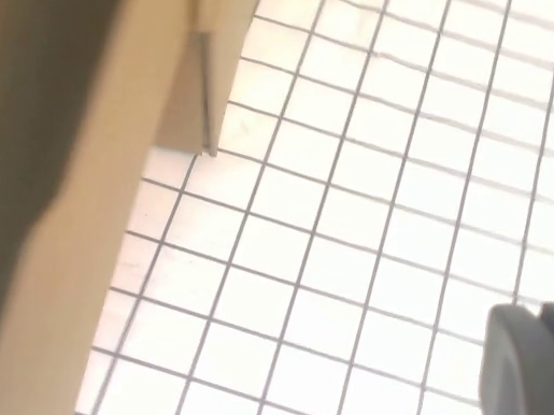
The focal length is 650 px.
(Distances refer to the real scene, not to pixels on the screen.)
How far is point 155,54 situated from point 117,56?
0.053m

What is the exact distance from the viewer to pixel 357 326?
0.431m

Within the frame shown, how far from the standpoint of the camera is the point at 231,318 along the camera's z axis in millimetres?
430

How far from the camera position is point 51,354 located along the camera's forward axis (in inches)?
9.89

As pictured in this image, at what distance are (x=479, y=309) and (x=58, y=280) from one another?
0.300 meters

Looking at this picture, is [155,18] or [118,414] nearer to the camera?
[155,18]

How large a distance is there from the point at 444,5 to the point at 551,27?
88 mm

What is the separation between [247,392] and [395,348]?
0.101 metres

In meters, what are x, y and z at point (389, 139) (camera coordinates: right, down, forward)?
(0.085, -0.051, 0.489)

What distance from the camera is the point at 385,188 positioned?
472 mm

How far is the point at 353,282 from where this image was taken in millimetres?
443

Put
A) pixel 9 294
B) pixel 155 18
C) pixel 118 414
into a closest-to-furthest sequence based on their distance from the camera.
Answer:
pixel 9 294 → pixel 155 18 → pixel 118 414

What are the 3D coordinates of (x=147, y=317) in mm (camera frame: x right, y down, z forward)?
(-85, 73, 427)

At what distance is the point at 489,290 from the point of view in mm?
445

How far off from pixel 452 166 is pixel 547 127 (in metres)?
0.084

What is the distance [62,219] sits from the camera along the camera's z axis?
220 millimetres

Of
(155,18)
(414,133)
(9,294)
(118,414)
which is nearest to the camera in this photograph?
(9,294)

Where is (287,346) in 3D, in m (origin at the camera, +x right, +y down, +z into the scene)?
(0.007, 0.092, 0.424)

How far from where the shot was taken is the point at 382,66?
0.514 metres

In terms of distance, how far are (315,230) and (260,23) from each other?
0.180m

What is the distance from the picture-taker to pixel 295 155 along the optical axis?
479mm

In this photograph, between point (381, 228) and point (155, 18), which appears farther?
point (381, 228)
